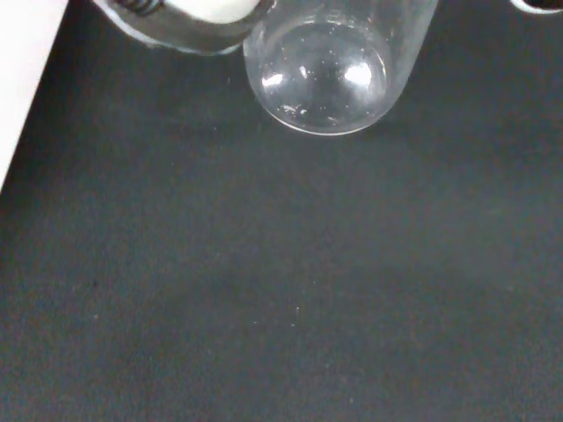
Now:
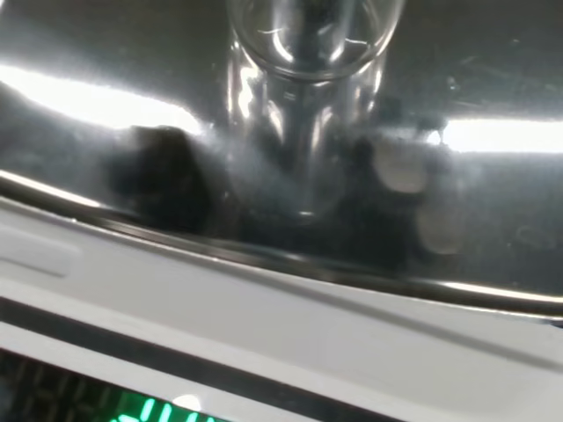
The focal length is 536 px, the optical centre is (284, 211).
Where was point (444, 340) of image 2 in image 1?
out of view
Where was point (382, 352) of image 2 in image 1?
out of view
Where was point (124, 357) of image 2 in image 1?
out of view
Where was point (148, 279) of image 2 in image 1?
out of view
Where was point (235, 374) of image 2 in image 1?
out of view
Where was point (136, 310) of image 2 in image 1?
out of view
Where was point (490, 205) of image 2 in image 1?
out of view
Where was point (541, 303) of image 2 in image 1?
out of view
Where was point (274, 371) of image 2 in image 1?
out of view
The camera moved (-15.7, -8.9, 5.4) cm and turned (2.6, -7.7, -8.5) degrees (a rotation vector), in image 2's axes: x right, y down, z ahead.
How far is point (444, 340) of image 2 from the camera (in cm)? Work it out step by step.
In image 1: out of view, so can't triangulate
Estimated depth ≈ 14.6 cm
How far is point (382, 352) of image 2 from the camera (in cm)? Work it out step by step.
In image 1: out of view, so can't triangulate
Estimated depth ≈ 14.4 cm
